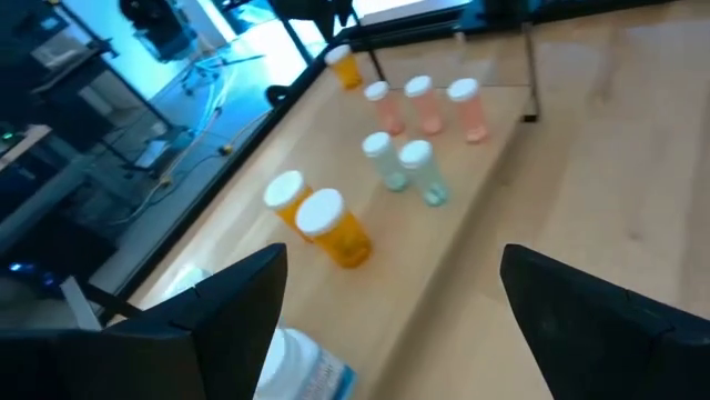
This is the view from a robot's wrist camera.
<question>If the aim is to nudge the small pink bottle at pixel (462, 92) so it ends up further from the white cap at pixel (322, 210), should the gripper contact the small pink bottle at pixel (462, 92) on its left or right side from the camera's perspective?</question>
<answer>left</answer>
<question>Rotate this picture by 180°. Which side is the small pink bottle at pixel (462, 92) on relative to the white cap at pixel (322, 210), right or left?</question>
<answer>left</answer>
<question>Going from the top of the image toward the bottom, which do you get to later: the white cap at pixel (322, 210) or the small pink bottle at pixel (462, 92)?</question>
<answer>the white cap</answer>
